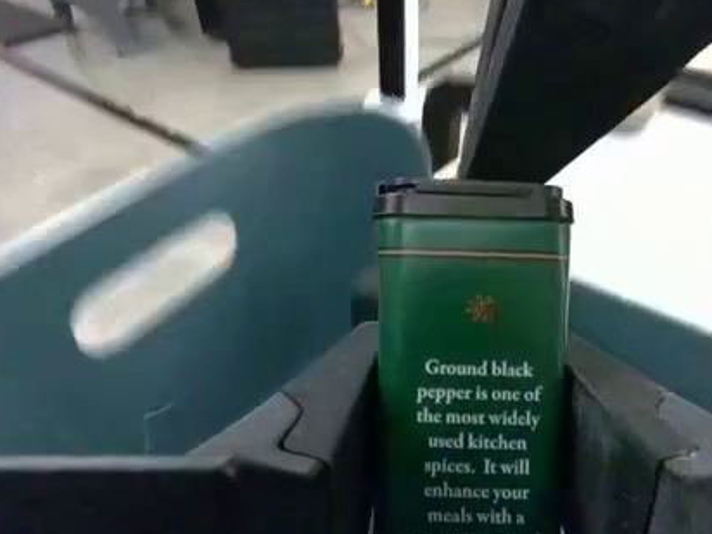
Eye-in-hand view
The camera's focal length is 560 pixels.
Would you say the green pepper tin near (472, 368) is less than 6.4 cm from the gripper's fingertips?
Yep.
